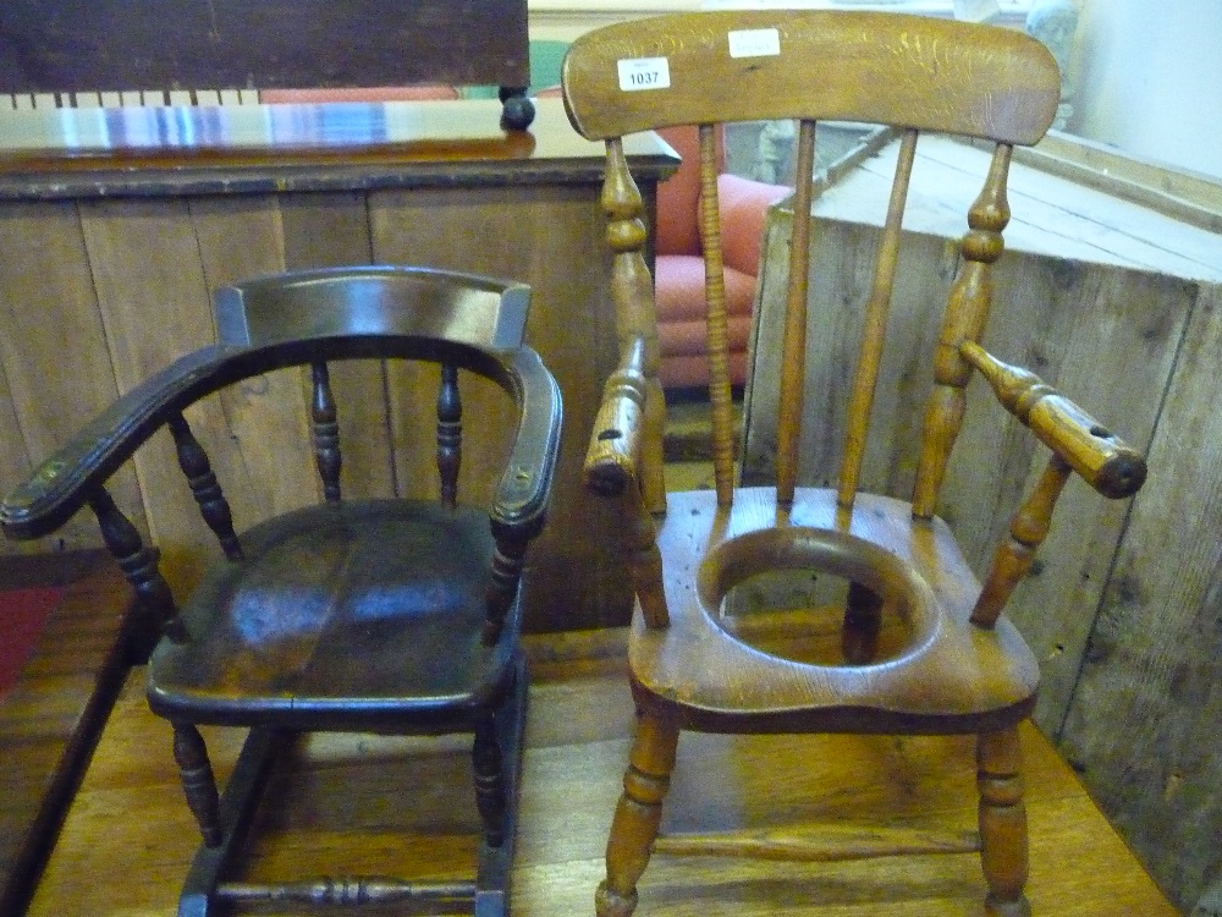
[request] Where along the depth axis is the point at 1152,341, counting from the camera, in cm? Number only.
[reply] 117.3
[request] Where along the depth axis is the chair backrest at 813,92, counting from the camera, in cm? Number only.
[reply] 112.4
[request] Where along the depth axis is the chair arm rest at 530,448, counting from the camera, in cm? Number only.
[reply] 95.2
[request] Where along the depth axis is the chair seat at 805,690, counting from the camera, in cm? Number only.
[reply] 98.0
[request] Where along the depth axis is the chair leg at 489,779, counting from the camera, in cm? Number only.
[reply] 105.4
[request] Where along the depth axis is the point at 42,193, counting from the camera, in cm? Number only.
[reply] 117.7
